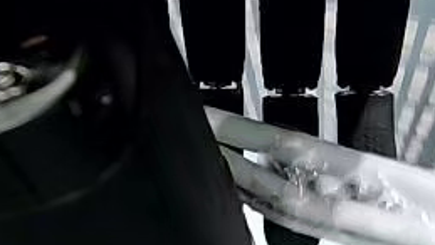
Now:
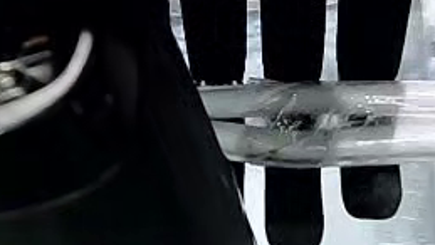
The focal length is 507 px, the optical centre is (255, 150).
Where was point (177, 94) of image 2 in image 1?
on the gripper
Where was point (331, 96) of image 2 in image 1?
moved
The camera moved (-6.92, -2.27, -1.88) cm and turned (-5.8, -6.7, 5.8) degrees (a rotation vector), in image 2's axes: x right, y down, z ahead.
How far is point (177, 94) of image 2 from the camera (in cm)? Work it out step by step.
Match in image 1: it moves with the camera, so can't triangulate
Estimated depth ≈ 6.2 cm
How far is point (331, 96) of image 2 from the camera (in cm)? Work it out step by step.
Match in image 1: it moved, so can't triangulate
Estimated depth ≈ 9.8 cm
